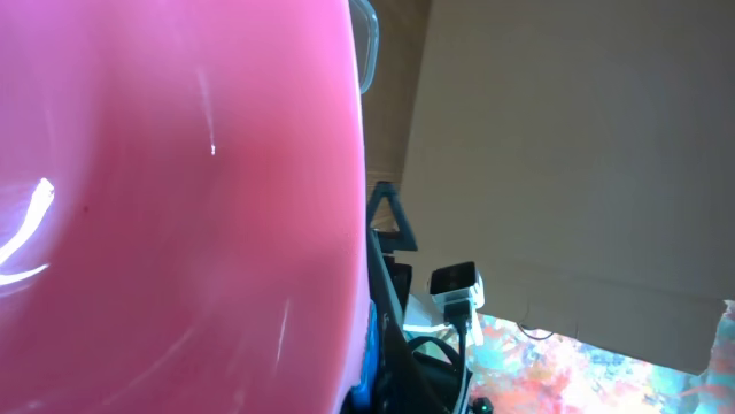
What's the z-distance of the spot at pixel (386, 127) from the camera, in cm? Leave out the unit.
77
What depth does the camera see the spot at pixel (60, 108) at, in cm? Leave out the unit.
13
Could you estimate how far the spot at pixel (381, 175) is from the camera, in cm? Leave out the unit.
80
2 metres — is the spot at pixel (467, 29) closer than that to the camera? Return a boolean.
True
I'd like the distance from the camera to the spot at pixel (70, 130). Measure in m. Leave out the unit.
0.14
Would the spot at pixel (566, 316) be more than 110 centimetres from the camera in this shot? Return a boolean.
False
